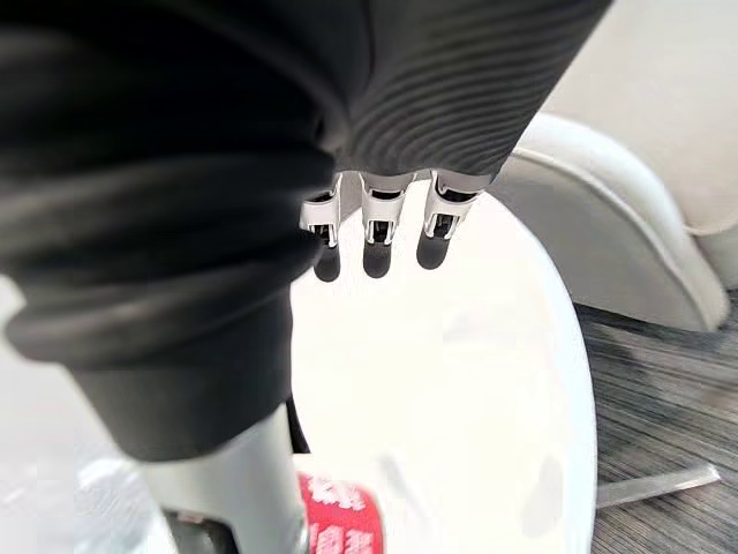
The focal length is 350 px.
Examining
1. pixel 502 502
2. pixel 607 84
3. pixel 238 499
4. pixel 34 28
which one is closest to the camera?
pixel 34 28

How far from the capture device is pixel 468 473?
0.153m

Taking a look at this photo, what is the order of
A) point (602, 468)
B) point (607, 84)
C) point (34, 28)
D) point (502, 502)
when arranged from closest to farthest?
point (34, 28)
point (502, 502)
point (607, 84)
point (602, 468)

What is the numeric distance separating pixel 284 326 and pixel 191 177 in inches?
1.16

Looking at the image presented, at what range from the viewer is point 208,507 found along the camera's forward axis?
6.7cm

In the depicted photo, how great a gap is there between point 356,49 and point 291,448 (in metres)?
0.077

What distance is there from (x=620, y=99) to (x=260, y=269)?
457mm

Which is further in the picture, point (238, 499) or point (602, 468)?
point (602, 468)

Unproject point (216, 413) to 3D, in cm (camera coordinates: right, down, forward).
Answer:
(-2.4, 2.1, 5.9)

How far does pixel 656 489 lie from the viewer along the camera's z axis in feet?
1.634

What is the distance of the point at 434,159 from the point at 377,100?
0.026m

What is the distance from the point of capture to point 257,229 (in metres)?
0.053

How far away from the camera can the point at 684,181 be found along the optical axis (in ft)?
1.024

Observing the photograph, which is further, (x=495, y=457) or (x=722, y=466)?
(x=722, y=466)

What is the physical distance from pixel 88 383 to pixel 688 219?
45.1cm

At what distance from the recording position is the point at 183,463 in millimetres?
62

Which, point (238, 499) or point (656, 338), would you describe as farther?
point (656, 338)

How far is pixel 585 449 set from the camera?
0.154 m

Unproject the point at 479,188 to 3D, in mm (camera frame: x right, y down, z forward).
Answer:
(37, -32, 107)

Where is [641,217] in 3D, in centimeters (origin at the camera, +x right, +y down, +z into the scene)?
(27.3, -7.1, 33.3)

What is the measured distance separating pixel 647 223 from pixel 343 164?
0.380m

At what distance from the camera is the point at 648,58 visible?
0.344 metres

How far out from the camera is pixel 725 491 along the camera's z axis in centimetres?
43.9
